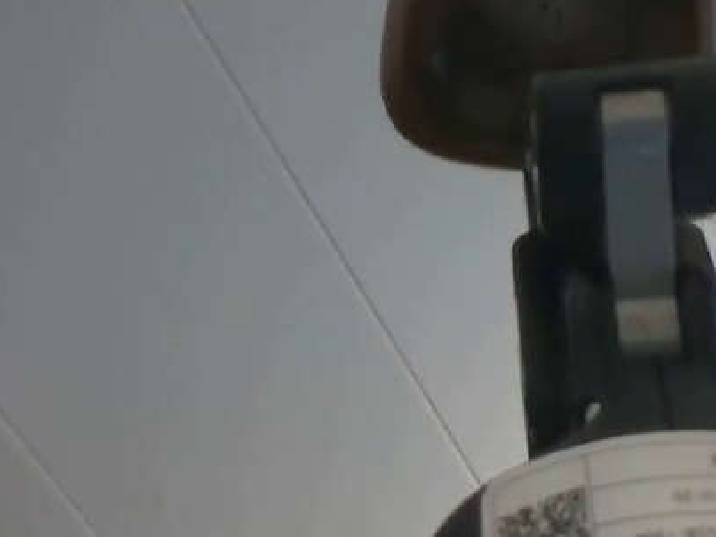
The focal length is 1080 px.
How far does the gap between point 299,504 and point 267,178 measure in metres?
0.33

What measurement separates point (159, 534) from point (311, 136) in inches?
16.76

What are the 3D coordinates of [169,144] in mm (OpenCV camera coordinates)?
(-172, -113, 1006)

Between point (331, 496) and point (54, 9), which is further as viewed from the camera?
point (331, 496)

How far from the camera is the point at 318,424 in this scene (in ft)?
3.56

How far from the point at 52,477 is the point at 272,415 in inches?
8.66

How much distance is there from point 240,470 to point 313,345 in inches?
5.76

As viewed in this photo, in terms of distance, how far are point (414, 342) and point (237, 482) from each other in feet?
0.74

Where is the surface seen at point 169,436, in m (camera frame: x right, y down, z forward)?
(-0.184, 0.165, 1.071)

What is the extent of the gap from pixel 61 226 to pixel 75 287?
0.06 meters

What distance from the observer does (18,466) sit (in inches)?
42.17

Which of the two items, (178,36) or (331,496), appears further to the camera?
(331,496)

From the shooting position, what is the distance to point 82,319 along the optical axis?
3.405 feet

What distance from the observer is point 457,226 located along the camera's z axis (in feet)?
3.47

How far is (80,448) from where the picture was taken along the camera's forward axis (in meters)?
1.07

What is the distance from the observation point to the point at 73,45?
0.98m

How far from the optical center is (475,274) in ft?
3.52

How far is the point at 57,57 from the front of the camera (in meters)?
0.98

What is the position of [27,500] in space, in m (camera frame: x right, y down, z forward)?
(-0.321, 0.226, 1.079)

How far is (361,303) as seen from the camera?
3.493 feet
